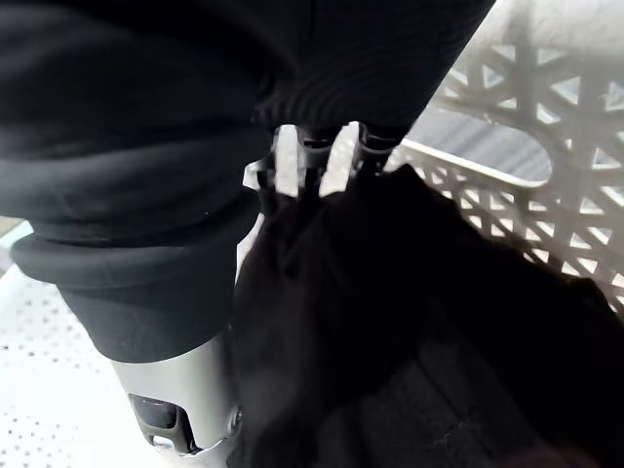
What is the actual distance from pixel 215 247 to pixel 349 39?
52 millimetres

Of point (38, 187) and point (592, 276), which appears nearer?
point (38, 187)

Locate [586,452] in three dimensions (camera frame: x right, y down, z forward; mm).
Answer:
(134, 98, 135)

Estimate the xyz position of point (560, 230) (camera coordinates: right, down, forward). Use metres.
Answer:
(0.125, -0.007, 0.142)

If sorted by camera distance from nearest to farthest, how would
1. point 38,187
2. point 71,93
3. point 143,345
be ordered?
point 71,93, point 38,187, point 143,345

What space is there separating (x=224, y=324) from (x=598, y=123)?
104mm

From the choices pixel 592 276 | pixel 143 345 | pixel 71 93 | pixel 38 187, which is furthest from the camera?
pixel 592 276

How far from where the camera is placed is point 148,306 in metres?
0.062

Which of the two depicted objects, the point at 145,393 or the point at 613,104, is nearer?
the point at 613,104

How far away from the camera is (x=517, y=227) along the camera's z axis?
15.5 centimetres

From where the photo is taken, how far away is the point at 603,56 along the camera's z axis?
58mm

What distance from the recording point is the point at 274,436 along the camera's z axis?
136 millimetres

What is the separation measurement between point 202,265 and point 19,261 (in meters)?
0.038

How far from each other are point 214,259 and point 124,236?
20mm

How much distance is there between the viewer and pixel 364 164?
14.1cm

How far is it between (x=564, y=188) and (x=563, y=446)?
0.126m

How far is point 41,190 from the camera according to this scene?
0.054 m

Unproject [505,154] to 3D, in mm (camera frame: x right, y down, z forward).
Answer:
(82, -37, 119)

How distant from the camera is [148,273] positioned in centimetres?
6.5

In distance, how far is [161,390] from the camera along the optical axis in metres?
0.088

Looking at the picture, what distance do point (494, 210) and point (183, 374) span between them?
0.523ft

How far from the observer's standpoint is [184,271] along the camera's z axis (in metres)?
0.069

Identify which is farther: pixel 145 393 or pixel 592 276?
pixel 592 276
